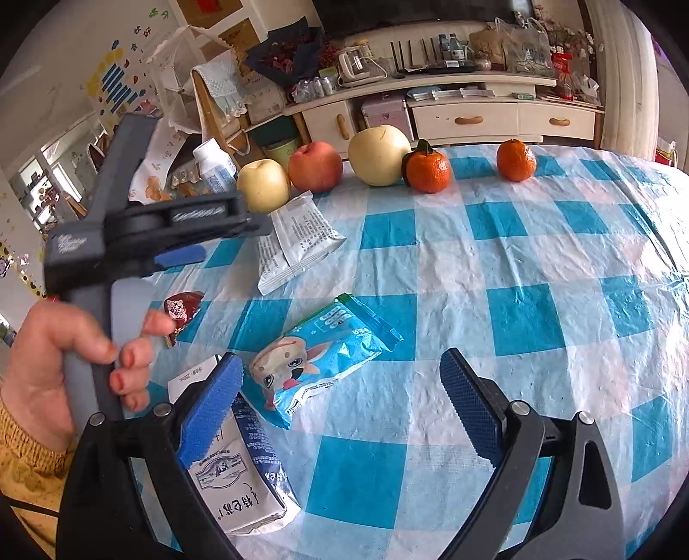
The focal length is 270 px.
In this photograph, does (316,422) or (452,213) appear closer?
(316,422)

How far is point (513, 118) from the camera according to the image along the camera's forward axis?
2.995 ft

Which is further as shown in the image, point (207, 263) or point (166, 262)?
point (207, 263)

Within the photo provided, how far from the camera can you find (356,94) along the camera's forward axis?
3.433 feet

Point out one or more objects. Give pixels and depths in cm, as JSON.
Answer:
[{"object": "blue dog-print pouch", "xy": [319, 358], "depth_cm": 15.1}, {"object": "cream cabinet", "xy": [474, 116], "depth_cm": 97.8}, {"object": "small red wrapper", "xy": [183, 308], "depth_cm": 25.3}, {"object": "flattened milk carton", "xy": [241, 474], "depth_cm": 11.8}]

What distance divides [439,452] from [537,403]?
6.9 centimetres

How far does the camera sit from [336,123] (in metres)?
1.183

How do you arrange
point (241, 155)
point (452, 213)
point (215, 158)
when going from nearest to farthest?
point (452, 213), point (215, 158), point (241, 155)

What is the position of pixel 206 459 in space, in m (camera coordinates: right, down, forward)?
(-0.086, 0.114, 0.125)

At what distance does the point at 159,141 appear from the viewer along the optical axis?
101.8cm

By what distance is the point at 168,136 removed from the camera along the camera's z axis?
40.87 inches

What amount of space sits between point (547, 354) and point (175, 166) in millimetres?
1715

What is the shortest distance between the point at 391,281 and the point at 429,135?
3.993 ft

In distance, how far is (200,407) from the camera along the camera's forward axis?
72 mm

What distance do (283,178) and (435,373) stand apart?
0.306 m

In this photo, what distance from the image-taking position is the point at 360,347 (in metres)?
0.159

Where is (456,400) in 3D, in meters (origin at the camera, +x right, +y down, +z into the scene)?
(0.047, 0.048, 0.092)

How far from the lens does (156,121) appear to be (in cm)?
12.1
